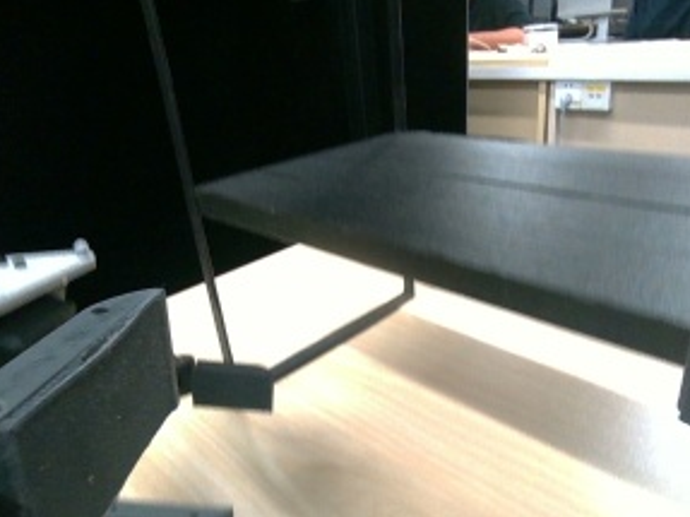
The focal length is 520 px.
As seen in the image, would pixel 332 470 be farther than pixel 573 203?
Yes

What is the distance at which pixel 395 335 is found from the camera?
1.547ft

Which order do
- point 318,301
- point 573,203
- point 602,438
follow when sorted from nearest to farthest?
point 573,203, point 602,438, point 318,301

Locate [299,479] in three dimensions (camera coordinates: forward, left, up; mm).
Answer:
(326, 28, -139)

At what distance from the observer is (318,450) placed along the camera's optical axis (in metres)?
0.346

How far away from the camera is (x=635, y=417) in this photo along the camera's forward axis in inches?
13.48

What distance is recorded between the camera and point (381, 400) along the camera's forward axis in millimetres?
388

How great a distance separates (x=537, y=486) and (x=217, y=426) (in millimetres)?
221

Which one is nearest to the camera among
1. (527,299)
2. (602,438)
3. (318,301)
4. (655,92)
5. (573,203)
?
(527,299)

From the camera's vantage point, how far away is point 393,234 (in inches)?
8.51

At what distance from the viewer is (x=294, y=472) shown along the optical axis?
1.090 feet

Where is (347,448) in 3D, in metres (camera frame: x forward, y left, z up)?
(0.346, -0.002, -0.127)

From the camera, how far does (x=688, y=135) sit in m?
1.369

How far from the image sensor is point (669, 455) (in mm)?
308

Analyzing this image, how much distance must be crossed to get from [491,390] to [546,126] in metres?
1.397

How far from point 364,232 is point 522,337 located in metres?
0.278

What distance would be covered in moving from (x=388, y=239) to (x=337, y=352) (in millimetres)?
257

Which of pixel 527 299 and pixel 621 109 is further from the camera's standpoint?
pixel 621 109

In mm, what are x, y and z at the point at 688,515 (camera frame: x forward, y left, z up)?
(269, -188, -141)

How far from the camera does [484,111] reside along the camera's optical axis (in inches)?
67.71

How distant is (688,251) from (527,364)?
0.820 feet

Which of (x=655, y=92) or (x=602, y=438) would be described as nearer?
(x=602, y=438)

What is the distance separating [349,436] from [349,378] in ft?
0.219
